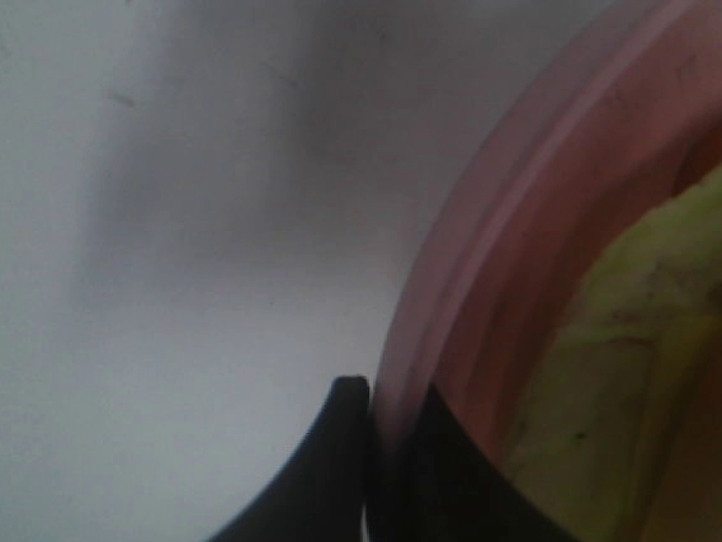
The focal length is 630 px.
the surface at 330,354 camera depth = 21.6 centimetres
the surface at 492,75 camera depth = 20.0 centimetres
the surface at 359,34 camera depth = 18.3 centimetres
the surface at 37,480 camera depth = 20.0 centimetres
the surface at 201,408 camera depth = 20.8 centimetres
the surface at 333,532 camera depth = 7.0 centimetres
